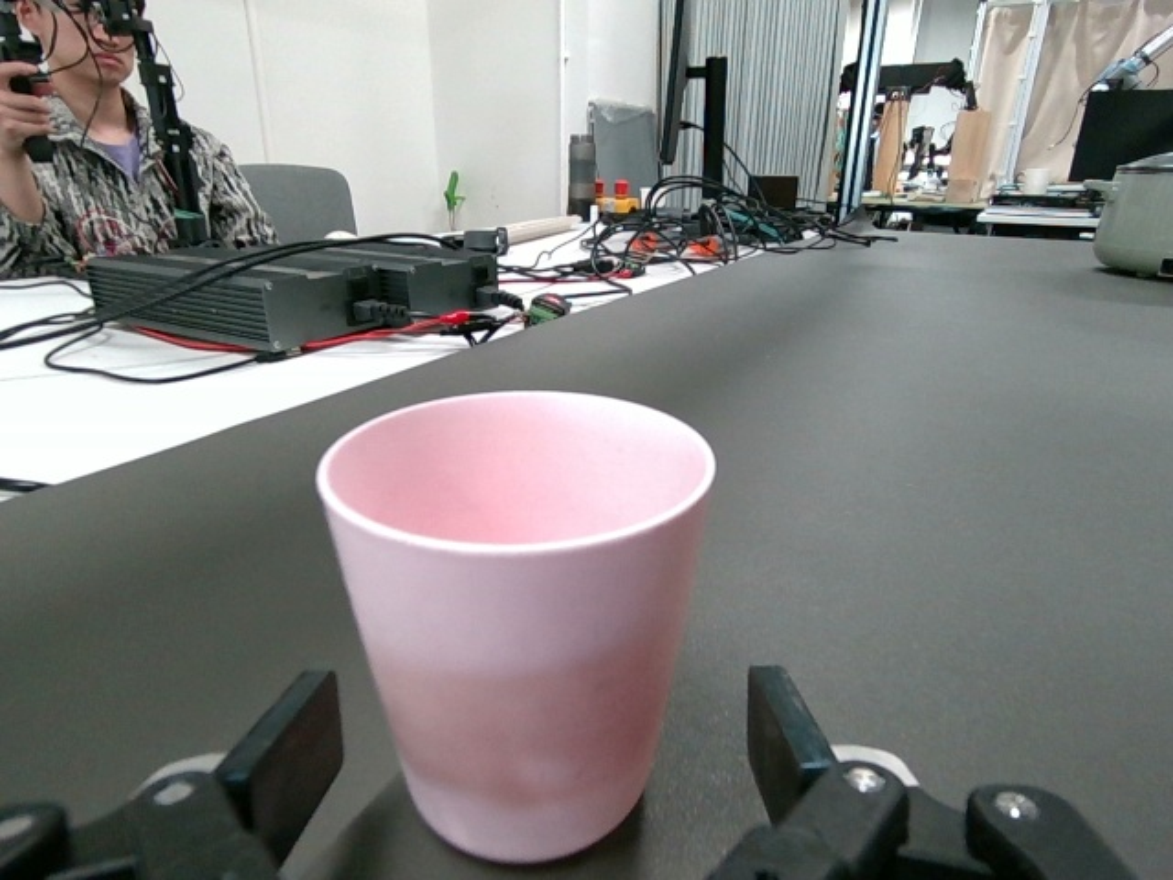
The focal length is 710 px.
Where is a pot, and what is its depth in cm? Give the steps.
Pixel: (1133, 233)
Opposite edges: (1129, 164), (1129, 270)
Size in the image = 270 - 164 = 106 px
Physical size: about 14.2 cm
Depth = focal length * physical size / size in the image = 710 * 14.2 / 106 = 95.1 cm
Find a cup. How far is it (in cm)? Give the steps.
Pixel: (515, 530)
Opposite edges: (493, 395), (615, 825)
Size in the image = sqrt((615 - 493)^2 + (825 - 395)^2) = 447 px
Physical size: about 10.0 cm
Depth = focal length * physical size / size in the image = 710 * 10.0 / 447 = 15.9 cm
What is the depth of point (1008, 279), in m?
0.932
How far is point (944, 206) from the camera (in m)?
2.773
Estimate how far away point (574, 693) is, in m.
0.123
